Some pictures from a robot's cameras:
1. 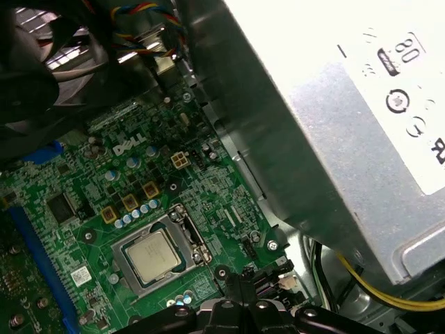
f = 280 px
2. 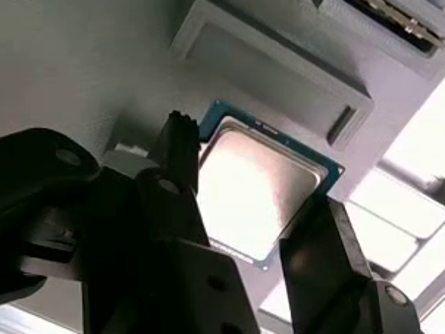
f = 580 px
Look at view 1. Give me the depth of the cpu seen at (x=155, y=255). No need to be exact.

204 millimeters

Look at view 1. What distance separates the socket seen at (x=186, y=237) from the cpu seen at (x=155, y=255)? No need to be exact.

27 millimeters

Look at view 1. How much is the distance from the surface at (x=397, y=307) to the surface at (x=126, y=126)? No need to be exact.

220 millimeters

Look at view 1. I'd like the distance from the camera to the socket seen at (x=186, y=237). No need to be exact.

210 millimeters

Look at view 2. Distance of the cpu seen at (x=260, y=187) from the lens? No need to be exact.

154 millimeters

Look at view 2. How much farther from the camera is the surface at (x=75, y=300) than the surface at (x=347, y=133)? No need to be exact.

44 millimeters

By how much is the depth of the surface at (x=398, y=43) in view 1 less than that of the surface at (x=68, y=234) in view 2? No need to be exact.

37 millimeters

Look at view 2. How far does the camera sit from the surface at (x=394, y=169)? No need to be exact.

198 millimeters

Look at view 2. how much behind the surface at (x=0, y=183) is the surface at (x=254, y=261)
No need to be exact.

67 millimeters

